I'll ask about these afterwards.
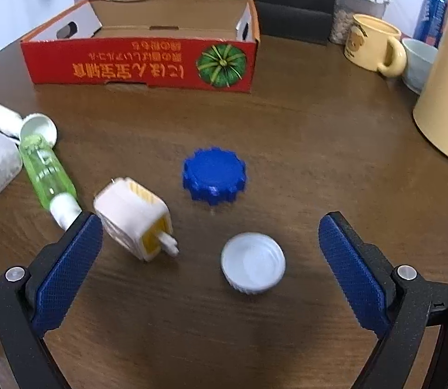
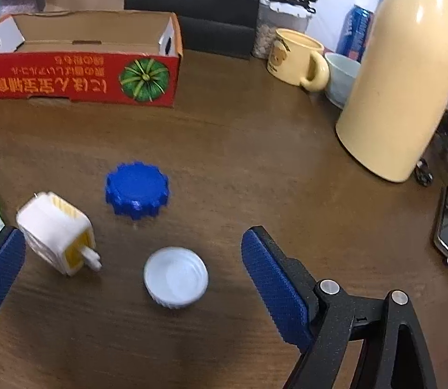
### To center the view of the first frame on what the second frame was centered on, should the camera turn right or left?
right

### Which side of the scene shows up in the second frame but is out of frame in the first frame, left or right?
right

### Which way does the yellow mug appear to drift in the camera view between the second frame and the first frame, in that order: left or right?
right

